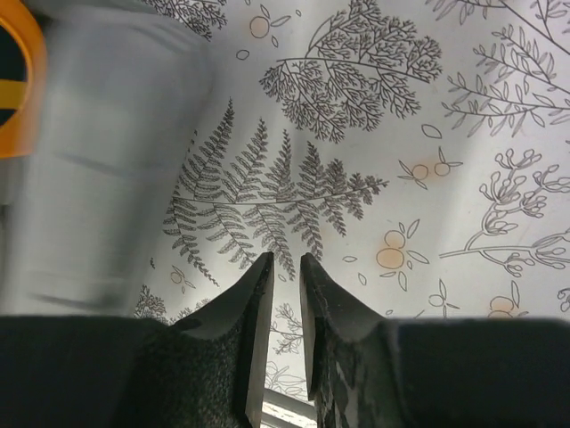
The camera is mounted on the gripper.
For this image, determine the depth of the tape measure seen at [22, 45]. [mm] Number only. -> 139
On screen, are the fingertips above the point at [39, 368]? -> yes
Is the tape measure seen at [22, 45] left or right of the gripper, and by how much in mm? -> 107 left
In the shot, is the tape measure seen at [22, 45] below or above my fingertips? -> above
